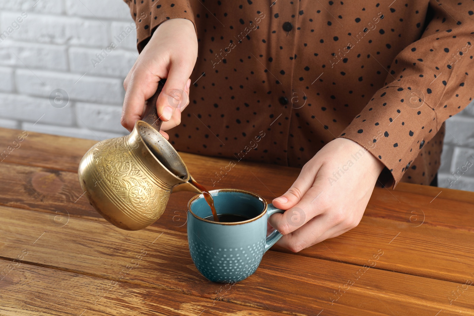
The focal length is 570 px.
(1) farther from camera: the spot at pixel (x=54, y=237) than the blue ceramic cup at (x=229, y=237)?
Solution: yes
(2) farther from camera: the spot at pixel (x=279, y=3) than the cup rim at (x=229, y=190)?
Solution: yes
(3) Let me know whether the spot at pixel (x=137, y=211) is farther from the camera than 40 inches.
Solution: no
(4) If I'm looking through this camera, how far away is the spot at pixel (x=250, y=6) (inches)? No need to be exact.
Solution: 33 inches
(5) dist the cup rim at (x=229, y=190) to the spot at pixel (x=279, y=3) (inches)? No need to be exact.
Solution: 13 inches
